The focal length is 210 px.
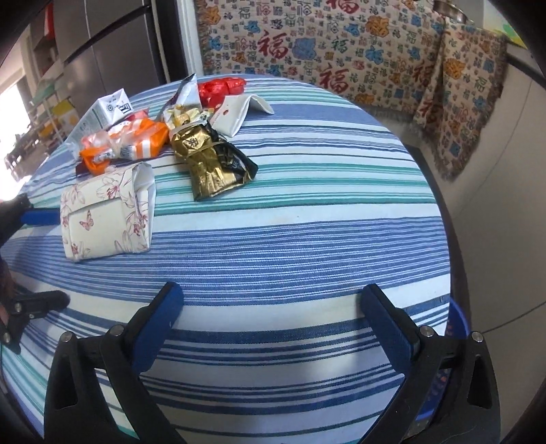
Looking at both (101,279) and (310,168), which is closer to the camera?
(101,279)

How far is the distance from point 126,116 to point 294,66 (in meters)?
0.72

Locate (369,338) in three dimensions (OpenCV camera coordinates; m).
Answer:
(0.055, 0.063, 0.096)

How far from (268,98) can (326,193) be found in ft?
0.66

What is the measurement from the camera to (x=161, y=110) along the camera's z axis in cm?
18.6

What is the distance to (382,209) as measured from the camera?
14.9 cm

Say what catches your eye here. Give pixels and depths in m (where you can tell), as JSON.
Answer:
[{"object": "patterned cloth", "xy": [341, 51], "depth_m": 0.551}, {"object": "red wrapper", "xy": [222, 89], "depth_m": 0.243}, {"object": "grey fridge", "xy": [113, 51]}, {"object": "blue plastic basket", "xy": [457, 328]}, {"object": "folded white packet", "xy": [235, 113], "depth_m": 0.201}, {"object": "floral paper packet", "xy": [106, 215], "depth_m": 0.112}]

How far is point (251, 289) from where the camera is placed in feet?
0.38

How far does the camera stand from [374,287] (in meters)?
0.10

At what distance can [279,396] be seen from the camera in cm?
8.0

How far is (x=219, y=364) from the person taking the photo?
89mm

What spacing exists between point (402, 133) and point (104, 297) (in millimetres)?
1109

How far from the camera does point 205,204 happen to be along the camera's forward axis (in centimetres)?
15.0

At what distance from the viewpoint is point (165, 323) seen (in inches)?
3.35

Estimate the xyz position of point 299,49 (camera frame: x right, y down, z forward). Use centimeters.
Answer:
(10.7, -66.3, 57.8)

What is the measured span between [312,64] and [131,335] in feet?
2.95

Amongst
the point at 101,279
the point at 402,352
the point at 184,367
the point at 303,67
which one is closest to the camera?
the point at 402,352

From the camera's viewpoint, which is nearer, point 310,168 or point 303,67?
point 310,168
